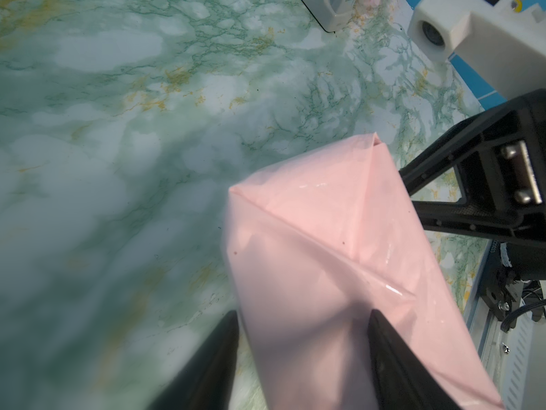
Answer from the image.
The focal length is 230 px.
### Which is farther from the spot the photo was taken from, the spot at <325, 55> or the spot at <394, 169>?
the spot at <325, 55>

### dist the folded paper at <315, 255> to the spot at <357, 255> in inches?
~0.8 inches

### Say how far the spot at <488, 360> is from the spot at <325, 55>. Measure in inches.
~17.1 inches

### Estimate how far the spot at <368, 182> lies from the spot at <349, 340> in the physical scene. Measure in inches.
~2.5 inches

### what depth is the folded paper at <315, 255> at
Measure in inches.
~3.6 inches

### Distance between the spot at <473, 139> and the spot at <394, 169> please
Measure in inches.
~1.7 inches

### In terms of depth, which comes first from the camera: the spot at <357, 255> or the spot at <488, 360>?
the spot at <357, 255>

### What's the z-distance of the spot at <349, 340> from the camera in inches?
~3.4 inches

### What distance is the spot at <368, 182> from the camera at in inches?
~4.1 inches

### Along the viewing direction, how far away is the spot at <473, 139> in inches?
~4.1 inches

